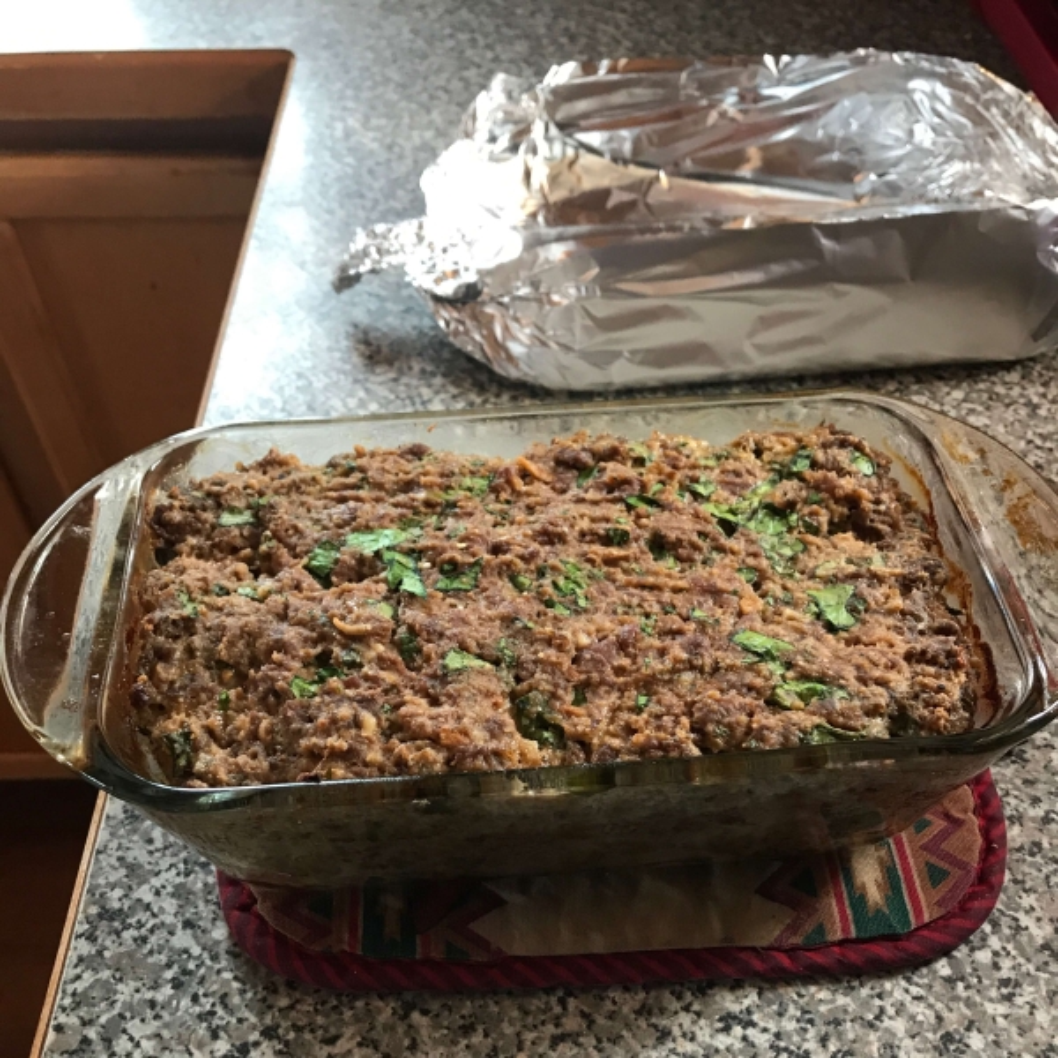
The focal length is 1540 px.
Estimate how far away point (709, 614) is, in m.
0.41
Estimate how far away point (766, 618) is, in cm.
41.3
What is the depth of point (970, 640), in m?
0.41
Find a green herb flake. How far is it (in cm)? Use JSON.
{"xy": [803, 693], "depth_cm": 39.4}
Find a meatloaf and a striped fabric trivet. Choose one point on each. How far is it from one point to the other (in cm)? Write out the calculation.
Meatloaf: at (540, 609), depth ≈ 41.1 cm
Striped fabric trivet: at (648, 916), depth ≈ 41.3 cm
Offset in the image plane ≈ 8.7 cm
Depth offset = 41.3 - 41.1 = 0.2 cm
Distance = sqrt(offset in the image plane^2 + depth offset^2) = sqrt(8.7^2 + 0.2^2) = 8.7 cm
